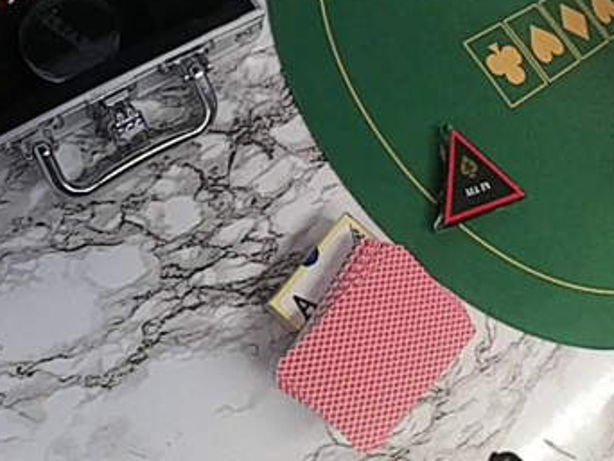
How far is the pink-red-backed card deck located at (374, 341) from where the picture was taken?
0.293 m

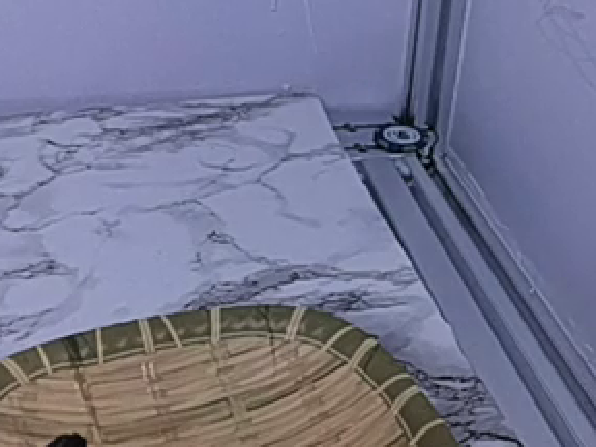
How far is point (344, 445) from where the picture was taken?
0.242 m

